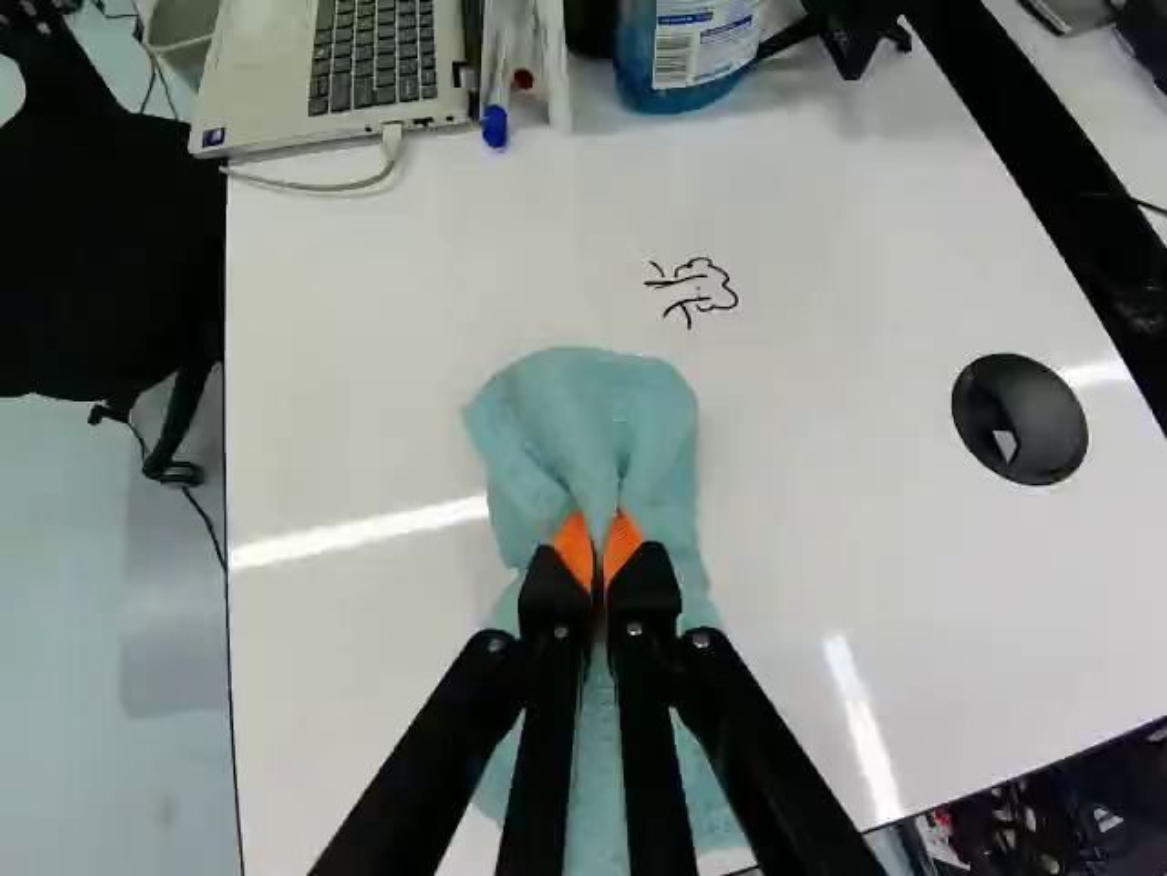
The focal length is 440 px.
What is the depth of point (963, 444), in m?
0.274
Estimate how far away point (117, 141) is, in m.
0.604
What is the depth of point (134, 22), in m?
1.601
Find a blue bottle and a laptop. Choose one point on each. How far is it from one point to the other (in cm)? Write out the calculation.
Blue bottle: at (682, 50), depth ≈ 30.2 cm
Laptop: at (301, 72), depth ≈ 34.8 cm
Difference in the image plane ≈ 30.5 cm
Depth difference = 34.8 − 30.2 = 4.6 cm
Straight-line distance = √(difference in the image plane² + depth difference²) = √(30.5² + 4.6²) = 30.8 cm
